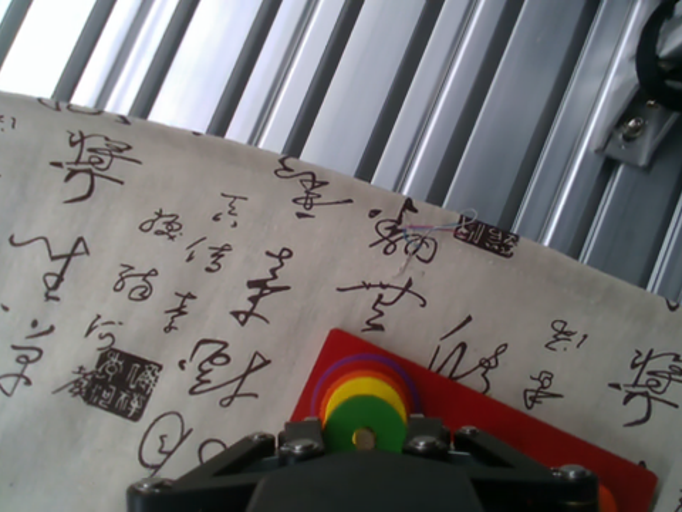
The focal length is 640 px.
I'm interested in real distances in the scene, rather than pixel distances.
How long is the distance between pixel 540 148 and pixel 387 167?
8.3 cm

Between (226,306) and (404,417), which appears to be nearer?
(404,417)

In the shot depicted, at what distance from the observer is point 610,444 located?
32.3cm

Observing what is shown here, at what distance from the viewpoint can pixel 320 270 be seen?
33.0 centimetres

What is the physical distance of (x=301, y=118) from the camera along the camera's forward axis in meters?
0.34

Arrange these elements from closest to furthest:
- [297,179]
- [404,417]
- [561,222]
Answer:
[404,417]
[297,179]
[561,222]

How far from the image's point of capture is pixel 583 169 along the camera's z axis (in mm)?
336

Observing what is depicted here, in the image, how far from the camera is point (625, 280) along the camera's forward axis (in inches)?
13.04

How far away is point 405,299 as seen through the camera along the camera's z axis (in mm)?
328

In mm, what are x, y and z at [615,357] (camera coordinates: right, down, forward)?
(141, 52, 324)

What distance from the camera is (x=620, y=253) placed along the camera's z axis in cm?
33.3

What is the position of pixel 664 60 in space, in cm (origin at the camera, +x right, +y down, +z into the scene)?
(14.7, -8.9, 28.6)

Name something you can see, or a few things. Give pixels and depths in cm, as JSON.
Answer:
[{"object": "block", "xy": [381, 413], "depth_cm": 26.9}]

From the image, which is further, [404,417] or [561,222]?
[561,222]

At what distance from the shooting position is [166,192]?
33.0 cm

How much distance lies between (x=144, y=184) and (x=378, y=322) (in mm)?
138

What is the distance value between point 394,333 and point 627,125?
162 mm

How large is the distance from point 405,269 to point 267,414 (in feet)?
0.33
